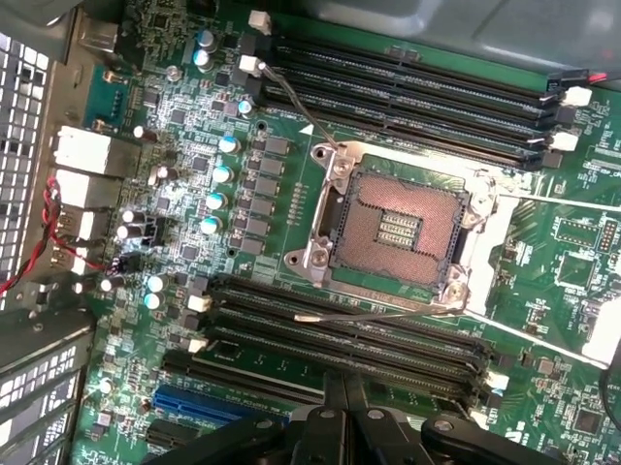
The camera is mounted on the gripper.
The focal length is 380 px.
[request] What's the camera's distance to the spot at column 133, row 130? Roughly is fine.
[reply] It's about 8 inches away.
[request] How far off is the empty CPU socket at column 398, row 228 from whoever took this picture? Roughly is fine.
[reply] I'd estimate 8 inches.
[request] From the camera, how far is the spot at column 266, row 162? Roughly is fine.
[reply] Roughly 7 inches from the viewpoint.
